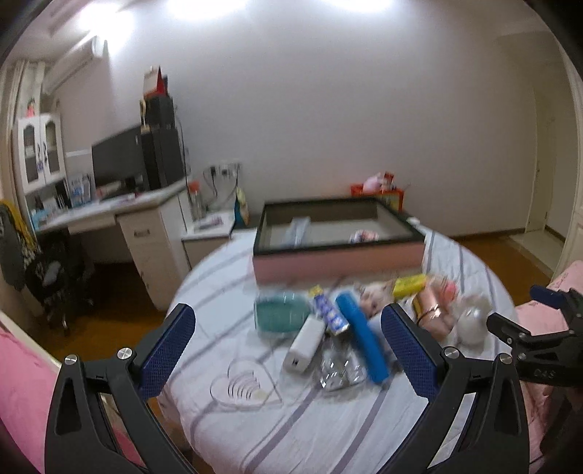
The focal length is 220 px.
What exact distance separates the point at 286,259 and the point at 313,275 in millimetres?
49

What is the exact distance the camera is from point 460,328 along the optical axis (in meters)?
0.182

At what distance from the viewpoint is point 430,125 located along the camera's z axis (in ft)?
4.178

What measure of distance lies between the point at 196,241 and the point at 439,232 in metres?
1.924

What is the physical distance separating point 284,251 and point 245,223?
1090 mm

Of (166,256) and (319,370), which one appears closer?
(319,370)

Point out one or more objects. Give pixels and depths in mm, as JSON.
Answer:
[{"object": "white power bank", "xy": [304, 345], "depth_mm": 187}, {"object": "box", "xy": [339, 252], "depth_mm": 316}]

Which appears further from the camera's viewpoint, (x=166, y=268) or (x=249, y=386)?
(x=166, y=268)

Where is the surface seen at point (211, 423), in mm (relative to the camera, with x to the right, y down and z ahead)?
(-65, 160, 139)

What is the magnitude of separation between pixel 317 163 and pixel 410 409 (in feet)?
4.696

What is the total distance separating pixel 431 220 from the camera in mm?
1598

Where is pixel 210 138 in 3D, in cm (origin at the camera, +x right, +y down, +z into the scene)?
(-49.6, -66.6, 130.4)

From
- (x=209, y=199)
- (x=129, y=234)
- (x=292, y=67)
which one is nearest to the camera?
(x=129, y=234)

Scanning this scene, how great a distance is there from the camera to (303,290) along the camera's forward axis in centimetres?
31.1

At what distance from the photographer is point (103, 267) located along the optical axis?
5.667 ft

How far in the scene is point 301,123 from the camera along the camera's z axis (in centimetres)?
128.7

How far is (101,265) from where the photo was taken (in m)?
1.724

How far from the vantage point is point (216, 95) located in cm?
117.9
